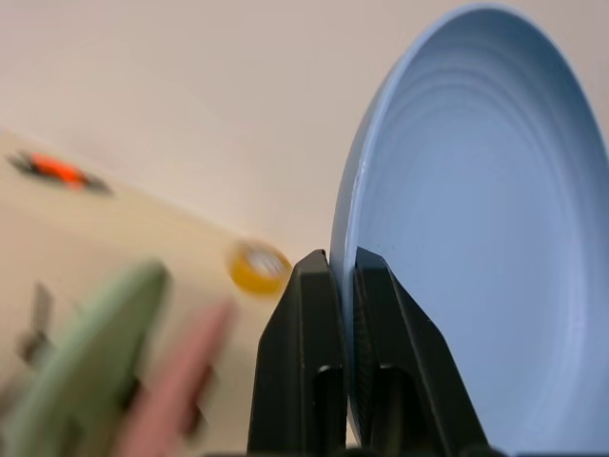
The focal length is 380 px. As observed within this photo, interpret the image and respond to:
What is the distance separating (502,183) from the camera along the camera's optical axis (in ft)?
0.535

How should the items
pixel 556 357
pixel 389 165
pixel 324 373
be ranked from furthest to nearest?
pixel 556 357 > pixel 389 165 > pixel 324 373

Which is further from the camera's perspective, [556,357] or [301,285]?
[556,357]

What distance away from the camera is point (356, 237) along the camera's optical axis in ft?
0.267

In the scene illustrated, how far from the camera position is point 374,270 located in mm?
78

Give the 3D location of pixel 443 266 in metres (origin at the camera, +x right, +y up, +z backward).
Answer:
(0.054, -0.014, -0.140)

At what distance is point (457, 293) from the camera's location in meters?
0.144

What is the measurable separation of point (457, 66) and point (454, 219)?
57mm

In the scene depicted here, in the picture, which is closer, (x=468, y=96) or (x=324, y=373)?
(x=324, y=373)

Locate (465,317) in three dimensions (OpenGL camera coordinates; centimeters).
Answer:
(6.5, -3.5, -14.7)

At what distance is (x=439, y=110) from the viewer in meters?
0.138

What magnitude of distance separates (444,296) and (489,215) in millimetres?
44

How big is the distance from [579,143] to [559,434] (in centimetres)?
13.2

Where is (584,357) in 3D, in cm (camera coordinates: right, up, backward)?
(13.5, -6.1, -17.6)

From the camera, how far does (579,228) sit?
18.6cm

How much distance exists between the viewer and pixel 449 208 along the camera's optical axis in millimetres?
143

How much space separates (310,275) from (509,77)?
13.9 cm

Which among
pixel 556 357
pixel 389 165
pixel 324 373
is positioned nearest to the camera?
pixel 324 373

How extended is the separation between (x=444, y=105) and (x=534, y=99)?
0.198 ft

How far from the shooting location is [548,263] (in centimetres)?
18.0

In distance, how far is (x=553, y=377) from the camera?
0.170 meters
